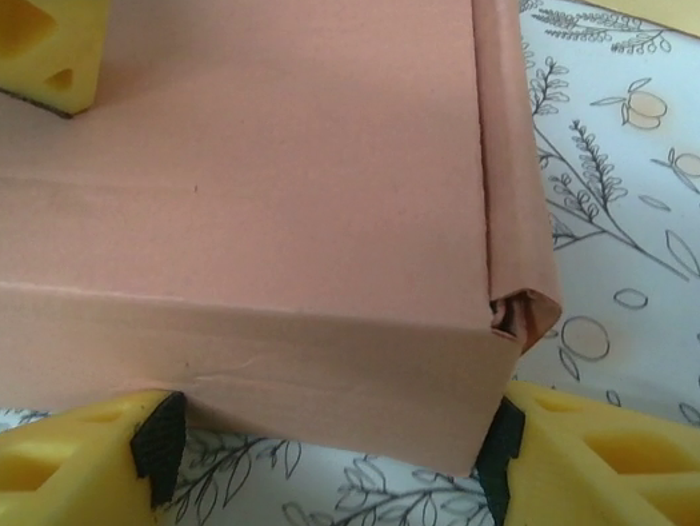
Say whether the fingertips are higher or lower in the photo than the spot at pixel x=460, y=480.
higher
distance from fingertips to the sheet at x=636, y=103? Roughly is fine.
11 cm
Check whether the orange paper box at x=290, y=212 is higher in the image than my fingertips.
yes
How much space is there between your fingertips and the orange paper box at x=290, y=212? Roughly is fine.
4 cm
